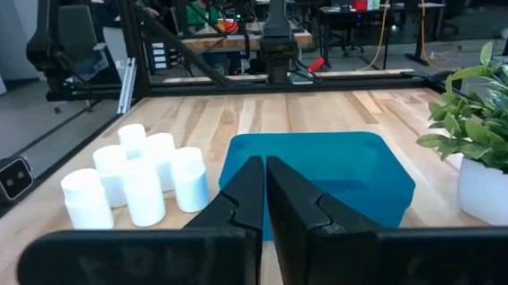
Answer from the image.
What's the lateral misalignment of the plant located at x=491, y=123 relative to the jaws? Tell me briefly.
Answer: For the plant located at x=491, y=123: 9.0 inches to the right.
What's the approach-axis offset to the plant located at x=491, y=123 from the fingertips? Answer in a sentence.
Answer: The plant located at x=491, y=123 is 6.5 inches ahead.
